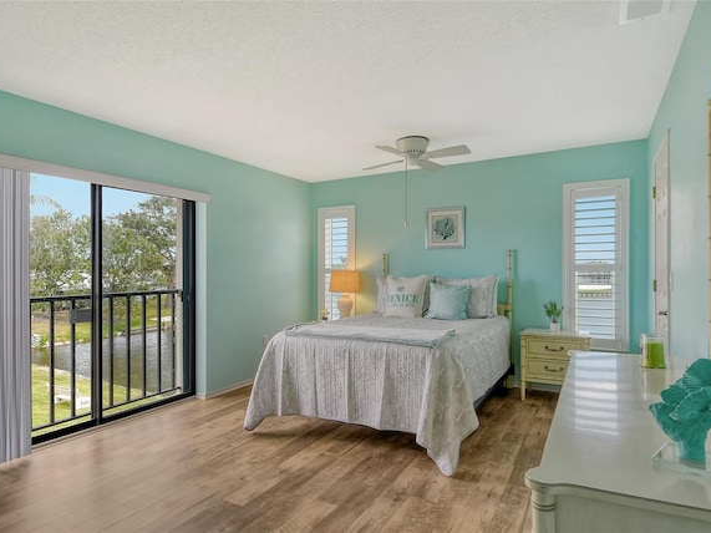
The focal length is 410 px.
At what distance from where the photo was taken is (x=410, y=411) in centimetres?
274

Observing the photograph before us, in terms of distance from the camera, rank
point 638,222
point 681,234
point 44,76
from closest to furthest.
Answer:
point 681,234 → point 44,76 → point 638,222

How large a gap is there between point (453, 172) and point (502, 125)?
51.8 inches

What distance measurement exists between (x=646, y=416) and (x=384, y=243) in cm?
407

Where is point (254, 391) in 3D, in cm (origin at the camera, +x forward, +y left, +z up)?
(321, 78, -97)

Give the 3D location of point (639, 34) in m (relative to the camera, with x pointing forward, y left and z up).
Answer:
(2.09, -1.44, 1.18)

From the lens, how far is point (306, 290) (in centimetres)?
561

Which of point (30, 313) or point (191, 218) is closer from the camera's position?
point (30, 313)

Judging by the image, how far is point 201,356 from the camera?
415 centimetres

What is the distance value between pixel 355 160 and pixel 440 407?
2.87 m

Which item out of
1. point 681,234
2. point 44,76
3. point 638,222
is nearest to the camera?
point 681,234

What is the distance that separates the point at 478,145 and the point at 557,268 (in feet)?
4.82

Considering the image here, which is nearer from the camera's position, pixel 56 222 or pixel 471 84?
pixel 471 84

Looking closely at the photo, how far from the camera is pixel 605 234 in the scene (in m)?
3.93

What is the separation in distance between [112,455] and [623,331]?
4.32 meters

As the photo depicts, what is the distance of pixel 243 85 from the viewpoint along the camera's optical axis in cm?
267

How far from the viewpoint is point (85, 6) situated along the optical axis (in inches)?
74.2

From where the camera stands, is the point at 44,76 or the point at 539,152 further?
the point at 539,152

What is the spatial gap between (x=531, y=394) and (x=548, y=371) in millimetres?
426

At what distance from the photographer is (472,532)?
1936 millimetres

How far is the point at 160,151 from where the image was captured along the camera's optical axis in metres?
3.75

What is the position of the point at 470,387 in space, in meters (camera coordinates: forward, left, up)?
(2.85, -0.79, -0.84)

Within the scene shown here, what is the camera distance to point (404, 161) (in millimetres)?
3878
